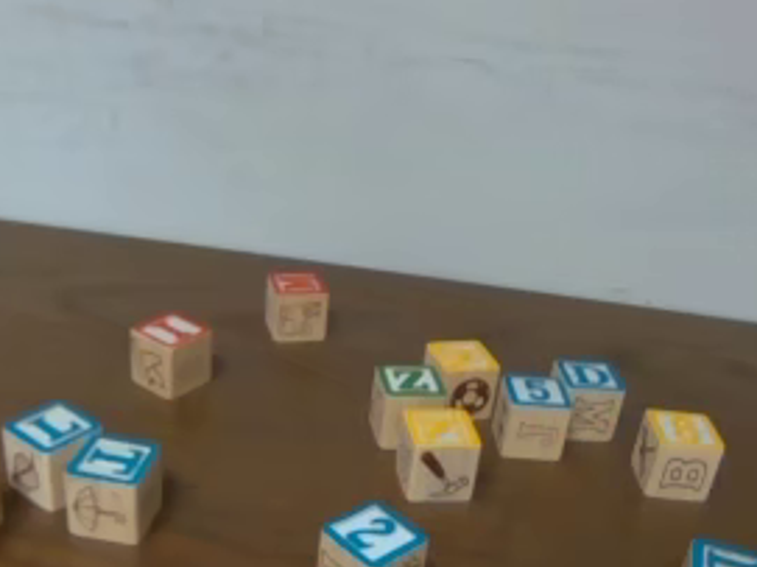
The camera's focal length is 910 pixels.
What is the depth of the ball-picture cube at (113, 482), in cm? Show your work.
Actual size ~ 4.1 cm
Opposite edges: (108, 539), (118, 436)
Apparent size = sqrt((118 - 108)**2 + (539 - 436)**2) = 103 px
Distance = focal length * actual size / apparent size = 910 * 4.1 / 103 = 36.2 cm
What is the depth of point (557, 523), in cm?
40.1
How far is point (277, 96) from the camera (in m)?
0.557
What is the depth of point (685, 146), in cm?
53.4
